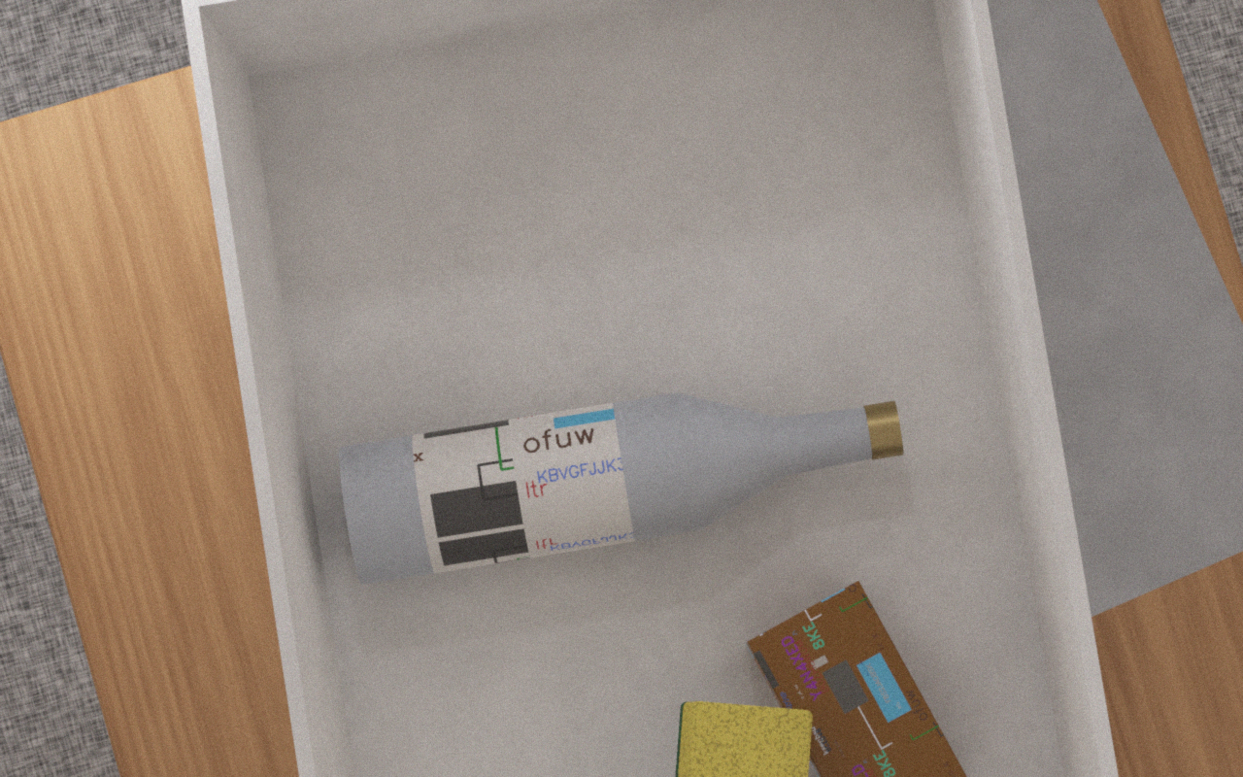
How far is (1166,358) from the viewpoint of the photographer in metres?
2.205

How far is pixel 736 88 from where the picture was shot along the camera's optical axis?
2220mm

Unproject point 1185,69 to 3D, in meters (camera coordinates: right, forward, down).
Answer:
(0.402, 2.844, -0.227)

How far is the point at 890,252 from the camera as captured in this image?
221.0 cm

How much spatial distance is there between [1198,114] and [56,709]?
3.001 feet

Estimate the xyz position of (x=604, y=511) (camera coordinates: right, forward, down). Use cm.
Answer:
(-0.9, 213.2, 6.6)

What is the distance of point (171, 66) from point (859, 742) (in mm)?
964

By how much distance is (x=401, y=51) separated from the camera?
222.6 centimetres

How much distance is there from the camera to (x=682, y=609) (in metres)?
2.196

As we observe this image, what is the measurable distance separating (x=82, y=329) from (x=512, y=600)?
0.284 meters

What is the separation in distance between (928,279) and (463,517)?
296mm

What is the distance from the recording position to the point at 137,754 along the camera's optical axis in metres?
2.199

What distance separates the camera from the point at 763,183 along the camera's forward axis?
2.215 m

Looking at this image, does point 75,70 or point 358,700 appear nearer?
point 358,700

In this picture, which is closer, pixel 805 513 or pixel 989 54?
pixel 989 54

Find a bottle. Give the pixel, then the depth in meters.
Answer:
[582,478], 2.127 meters

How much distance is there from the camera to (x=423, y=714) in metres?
2.195

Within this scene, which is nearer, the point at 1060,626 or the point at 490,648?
the point at 1060,626
